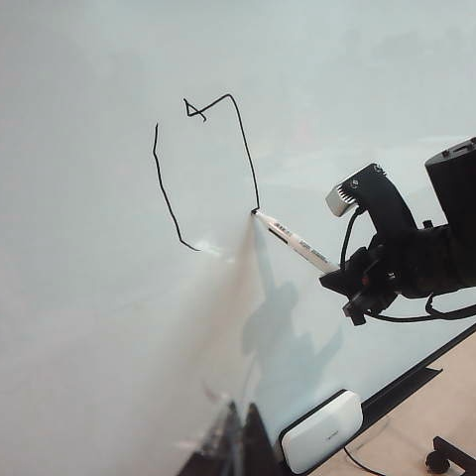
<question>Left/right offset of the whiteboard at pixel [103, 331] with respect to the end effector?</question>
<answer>Left 6.8 in.</answer>
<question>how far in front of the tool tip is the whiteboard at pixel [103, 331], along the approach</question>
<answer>11.1 in.</answer>
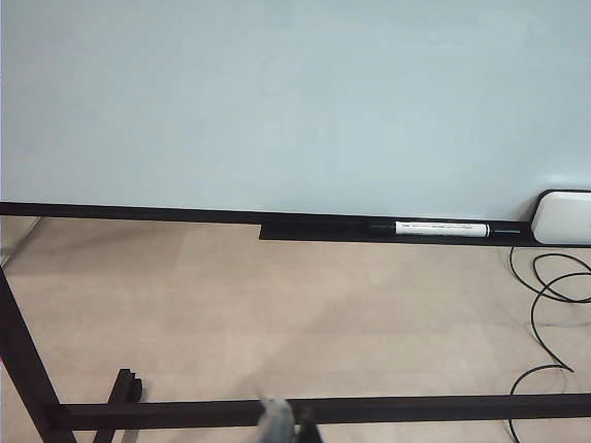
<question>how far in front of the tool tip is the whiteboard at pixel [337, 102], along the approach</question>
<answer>15.4 in.</answer>
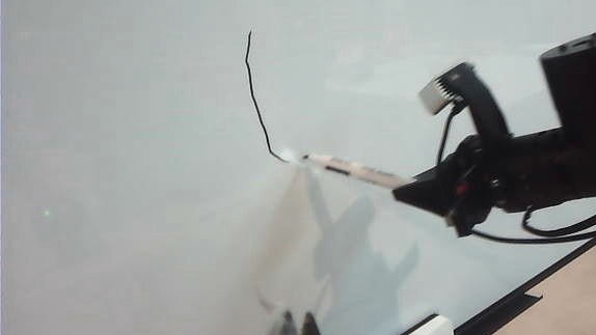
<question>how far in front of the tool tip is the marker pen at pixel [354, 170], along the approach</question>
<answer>13.2 in.</answer>
